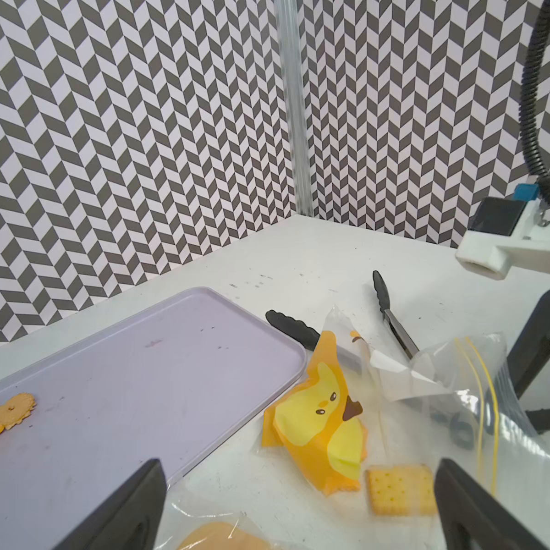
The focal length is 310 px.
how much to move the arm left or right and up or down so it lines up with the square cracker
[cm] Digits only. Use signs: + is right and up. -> (8.6, -13.2)
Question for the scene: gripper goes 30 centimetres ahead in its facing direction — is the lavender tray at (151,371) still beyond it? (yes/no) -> no
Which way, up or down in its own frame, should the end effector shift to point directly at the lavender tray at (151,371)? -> down
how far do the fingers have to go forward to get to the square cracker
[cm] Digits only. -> 7.8
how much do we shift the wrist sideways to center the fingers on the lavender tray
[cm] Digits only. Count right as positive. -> -15.2
